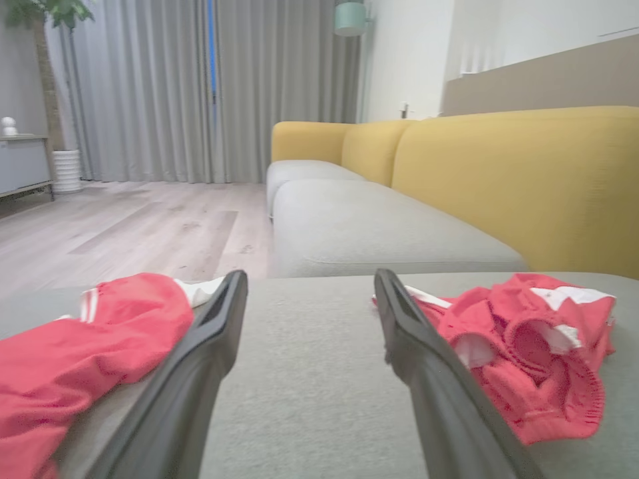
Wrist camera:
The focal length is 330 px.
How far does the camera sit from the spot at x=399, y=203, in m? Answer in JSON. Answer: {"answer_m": 1.12}
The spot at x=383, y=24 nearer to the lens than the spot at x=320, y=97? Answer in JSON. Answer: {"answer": true}
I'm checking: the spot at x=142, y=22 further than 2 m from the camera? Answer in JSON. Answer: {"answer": true}
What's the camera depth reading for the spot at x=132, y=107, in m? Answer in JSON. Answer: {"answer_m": 3.34}
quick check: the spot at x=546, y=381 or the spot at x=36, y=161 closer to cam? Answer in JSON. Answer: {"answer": "spot at x=546, y=381"}
